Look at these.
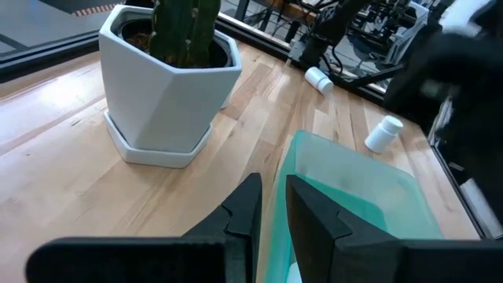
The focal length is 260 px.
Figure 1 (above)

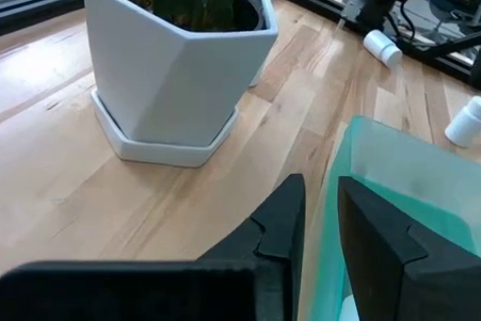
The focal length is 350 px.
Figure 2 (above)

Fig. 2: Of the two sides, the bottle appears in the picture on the right.
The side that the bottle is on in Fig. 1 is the right.
